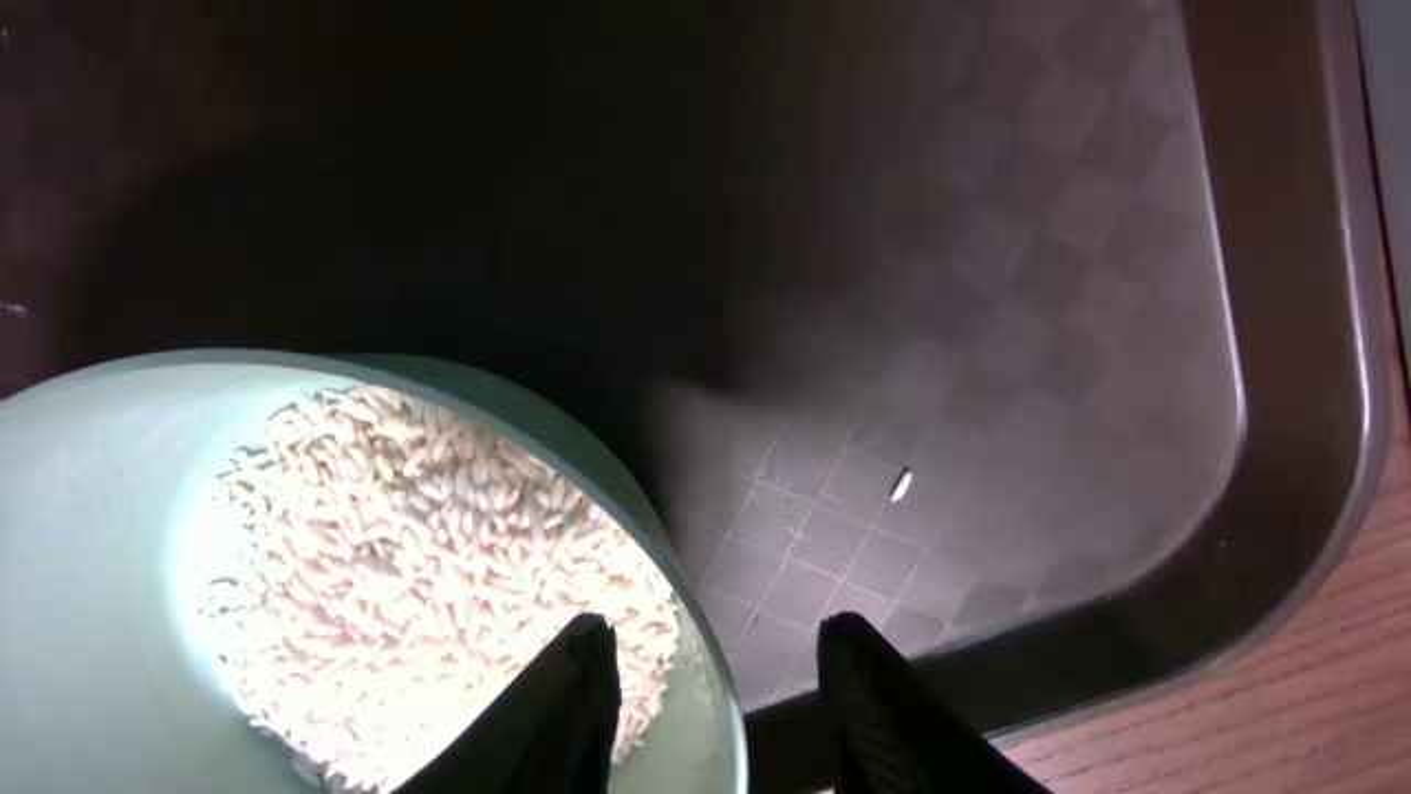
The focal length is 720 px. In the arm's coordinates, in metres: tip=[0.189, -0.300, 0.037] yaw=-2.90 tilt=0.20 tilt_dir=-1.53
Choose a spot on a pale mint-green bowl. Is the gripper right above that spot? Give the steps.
Pale mint-green bowl: at (120, 717)
Where the gripper would land: (697, 515)
Gap right in the picture ~ -0.101 m
Gap up in the picture ~ -0.029 m
Picture right, in the arm's axes = (cos(yaw), sin(yaw)) = (cos(-2.90), sin(-2.90)) = (-0.971, -0.239)
Picture up, in the arm's axes = (-sin(yaw), cos(yaw)) = (0.239, -0.971)
Move = gap right * picture right + gap up * picture up = -0.101 * (-0.971, -0.239) + (-0.029) * (0.239, -0.971) = (0.091, 0.052) m
Target = tip + move = (0.189, -0.300) + (0.091, 0.052) = (0.280, -0.248) m
Length of the move = sqrt(0.091**2 + 0.052**2) = 0.105 m
Lined up (within 0.02 m)? 0.105 >= 0.02, so no
